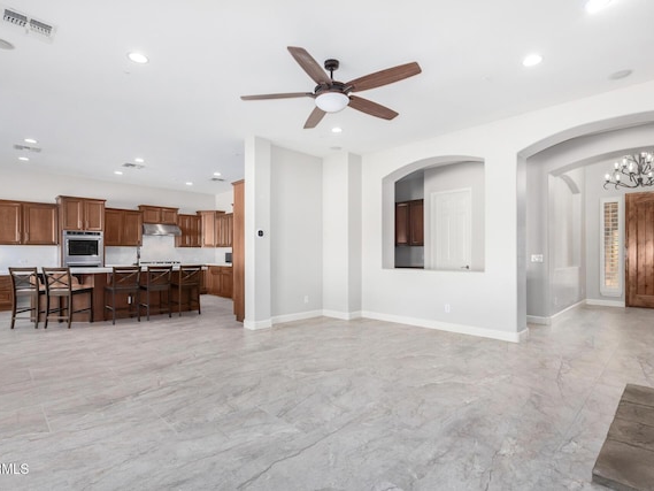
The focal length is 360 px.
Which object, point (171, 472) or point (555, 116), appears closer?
point (171, 472)

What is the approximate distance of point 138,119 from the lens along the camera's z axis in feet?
15.8

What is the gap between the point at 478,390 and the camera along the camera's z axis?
10.5 feet

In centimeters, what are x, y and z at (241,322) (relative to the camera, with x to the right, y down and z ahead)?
(-147, 132, 612)

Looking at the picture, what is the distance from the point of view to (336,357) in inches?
163

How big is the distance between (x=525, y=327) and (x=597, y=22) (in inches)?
148

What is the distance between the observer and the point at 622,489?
5.14 ft

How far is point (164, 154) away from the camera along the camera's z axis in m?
6.60

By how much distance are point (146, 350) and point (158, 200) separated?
20.9 ft

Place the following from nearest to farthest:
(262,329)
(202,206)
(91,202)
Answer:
1. (262,329)
2. (91,202)
3. (202,206)

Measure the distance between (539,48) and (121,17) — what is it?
3500mm

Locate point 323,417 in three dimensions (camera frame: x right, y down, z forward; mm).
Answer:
(-30, 1272, 2649)

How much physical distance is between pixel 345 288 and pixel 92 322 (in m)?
4.45

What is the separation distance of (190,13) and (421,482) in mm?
3460

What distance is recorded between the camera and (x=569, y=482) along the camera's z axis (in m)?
1.96

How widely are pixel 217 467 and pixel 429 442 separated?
1.32m

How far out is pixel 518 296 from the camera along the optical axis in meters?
4.91

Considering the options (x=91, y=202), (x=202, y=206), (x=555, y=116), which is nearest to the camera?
(x=555, y=116)

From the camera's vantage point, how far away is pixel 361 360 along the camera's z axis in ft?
13.2

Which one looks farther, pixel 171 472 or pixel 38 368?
pixel 38 368

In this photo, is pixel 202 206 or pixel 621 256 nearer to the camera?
pixel 621 256

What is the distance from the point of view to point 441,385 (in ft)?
10.8

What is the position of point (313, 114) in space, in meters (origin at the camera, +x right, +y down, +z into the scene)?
(-0.15, -1.34, 3.67)
